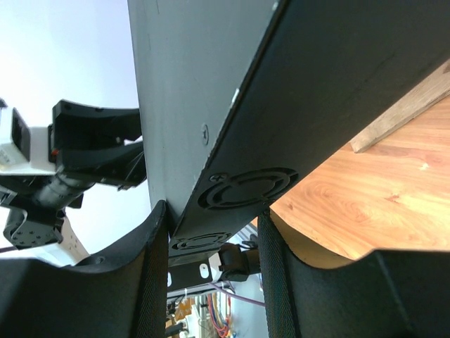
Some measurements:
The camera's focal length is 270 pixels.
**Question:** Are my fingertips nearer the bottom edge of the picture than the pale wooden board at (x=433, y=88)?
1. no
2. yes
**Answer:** 2.

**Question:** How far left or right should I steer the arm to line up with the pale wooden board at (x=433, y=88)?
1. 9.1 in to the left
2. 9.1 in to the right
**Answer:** 2.

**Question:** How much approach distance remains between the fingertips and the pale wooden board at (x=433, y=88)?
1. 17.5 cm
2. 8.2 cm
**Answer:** 1.

